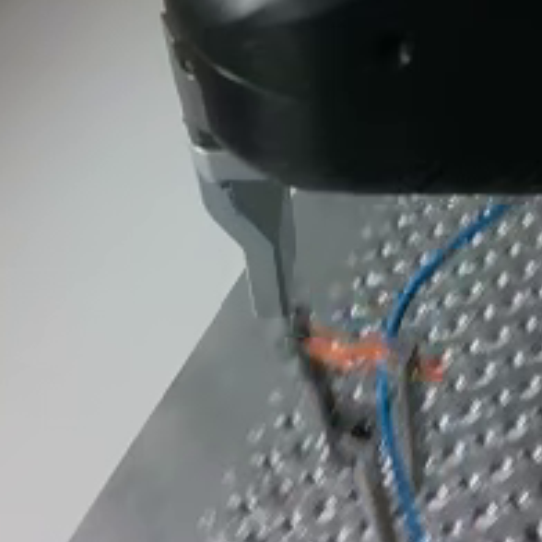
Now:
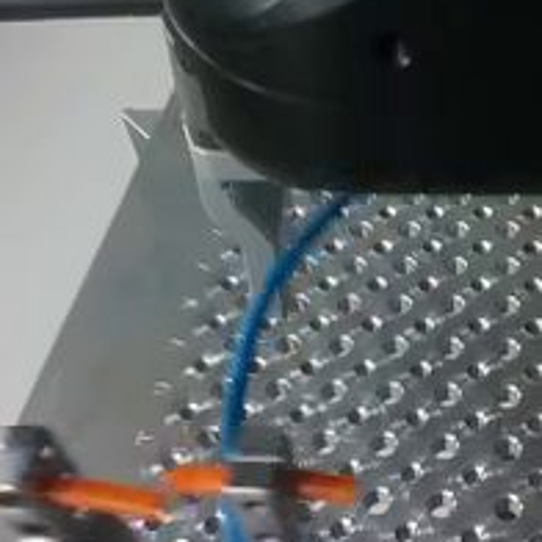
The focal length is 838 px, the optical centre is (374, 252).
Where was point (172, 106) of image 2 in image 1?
hidden
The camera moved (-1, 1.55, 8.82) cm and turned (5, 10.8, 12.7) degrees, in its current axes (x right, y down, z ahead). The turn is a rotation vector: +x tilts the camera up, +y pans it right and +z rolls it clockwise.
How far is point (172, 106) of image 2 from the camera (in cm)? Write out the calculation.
In image 1: hidden, so can't triangulate
Depth by eye ≈ 42.5 cm
